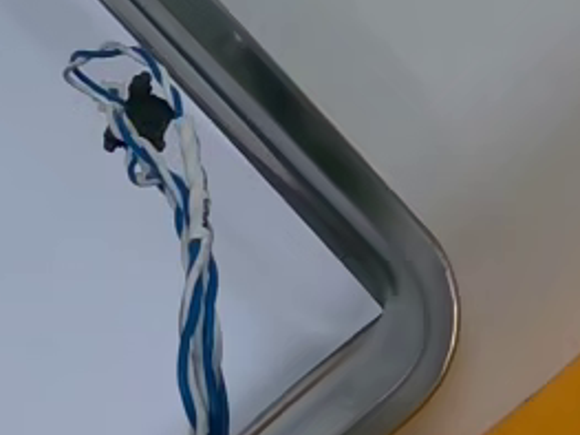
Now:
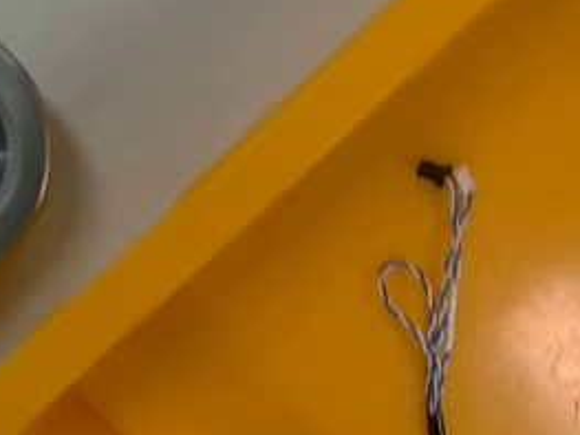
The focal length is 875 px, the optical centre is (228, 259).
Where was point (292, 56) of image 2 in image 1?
out of view
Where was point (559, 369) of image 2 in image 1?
out of view
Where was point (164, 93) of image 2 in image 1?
[539, 244]
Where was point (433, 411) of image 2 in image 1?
out of view
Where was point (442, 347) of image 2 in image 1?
out of view
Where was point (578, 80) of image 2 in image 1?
out of view
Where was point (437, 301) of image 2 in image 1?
out of view
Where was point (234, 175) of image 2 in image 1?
out of view
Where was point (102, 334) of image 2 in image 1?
out of view
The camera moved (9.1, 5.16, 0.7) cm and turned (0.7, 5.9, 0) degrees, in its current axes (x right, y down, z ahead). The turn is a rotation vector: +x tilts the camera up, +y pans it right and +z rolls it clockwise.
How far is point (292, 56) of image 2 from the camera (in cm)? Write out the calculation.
Same point in image 1: out of view, so can't triangulate
Depth by eye ≈ 28.2 cm
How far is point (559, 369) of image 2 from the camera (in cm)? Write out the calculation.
Same point in image 1: out of view, so can't triangulate
Depth by eye ≈ 30.8 cm
